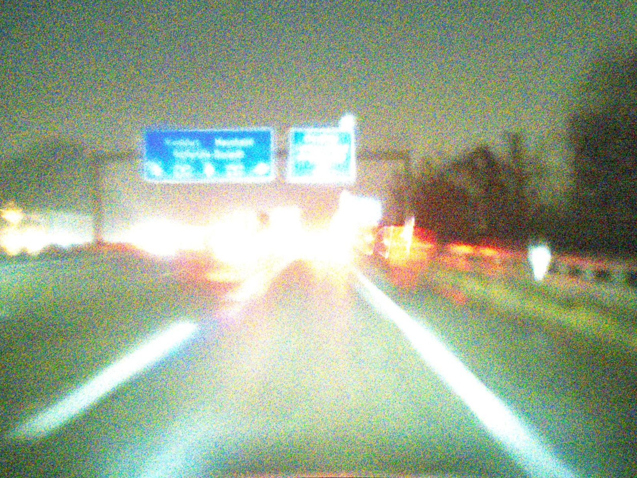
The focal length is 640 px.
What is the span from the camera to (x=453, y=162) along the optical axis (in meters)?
39.0

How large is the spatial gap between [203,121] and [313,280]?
13.3 meters

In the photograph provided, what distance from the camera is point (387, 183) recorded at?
46.0 m

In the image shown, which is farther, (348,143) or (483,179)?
(348,143)

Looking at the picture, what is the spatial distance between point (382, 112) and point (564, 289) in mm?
32718

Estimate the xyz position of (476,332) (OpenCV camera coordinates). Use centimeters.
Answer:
(261, 146, 1053)

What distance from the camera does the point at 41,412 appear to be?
5.66 meters

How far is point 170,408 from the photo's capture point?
5894 millimetres

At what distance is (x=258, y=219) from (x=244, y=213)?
3.71ft

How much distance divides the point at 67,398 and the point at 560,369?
212 inches

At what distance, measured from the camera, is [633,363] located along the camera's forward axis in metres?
8.97

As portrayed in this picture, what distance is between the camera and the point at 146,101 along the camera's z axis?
45495 mm

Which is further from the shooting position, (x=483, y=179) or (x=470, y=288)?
(x=483, y=179)

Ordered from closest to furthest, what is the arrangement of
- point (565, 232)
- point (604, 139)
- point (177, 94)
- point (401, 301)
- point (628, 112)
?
point (401, 301), point (628, 112), point (604, 139), point (565, 232), point (177, 94)

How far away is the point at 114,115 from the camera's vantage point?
45.1 m

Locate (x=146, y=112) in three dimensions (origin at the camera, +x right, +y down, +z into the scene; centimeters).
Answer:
(-1211, -848, 4562)

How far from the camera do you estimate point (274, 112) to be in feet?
150

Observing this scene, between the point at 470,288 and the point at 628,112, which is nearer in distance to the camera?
the point at 628,112

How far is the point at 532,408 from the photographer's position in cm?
603

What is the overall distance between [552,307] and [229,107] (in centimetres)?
3605

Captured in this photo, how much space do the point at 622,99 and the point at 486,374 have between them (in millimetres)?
13514

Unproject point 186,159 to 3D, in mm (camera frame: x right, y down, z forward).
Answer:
(-9402, -5431, 46085)

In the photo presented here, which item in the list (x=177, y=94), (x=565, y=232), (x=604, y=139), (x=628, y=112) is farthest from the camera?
(x=177, y=94)
